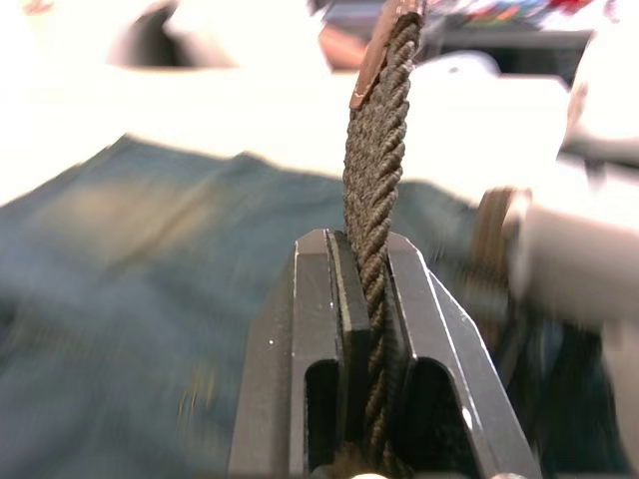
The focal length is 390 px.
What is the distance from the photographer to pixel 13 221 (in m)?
0.360

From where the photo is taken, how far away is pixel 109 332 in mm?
244

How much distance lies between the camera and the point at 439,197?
349mm

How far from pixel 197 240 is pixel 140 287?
0.062 m

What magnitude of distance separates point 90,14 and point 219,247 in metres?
0.760

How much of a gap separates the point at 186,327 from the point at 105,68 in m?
0.793

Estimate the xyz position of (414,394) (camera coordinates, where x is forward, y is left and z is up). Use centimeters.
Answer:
(5.8, -1.4, -2.4)

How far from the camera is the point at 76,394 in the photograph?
211mm

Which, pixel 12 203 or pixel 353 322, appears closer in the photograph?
pixel 353 322

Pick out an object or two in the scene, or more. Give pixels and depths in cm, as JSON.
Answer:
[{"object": "strap", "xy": [380, 170], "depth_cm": 7.1}]

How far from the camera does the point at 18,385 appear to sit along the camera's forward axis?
0.702 ft

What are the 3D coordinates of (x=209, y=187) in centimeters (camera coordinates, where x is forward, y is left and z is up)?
(39.7, 11.1, 5.1)

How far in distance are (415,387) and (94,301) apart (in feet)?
0.892

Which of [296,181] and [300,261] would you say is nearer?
[300,261]

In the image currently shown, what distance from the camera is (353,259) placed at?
7.2 centimetres

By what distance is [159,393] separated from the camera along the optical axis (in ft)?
0.695

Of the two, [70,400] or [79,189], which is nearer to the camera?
[70,400]

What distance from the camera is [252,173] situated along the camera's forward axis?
1.366ft
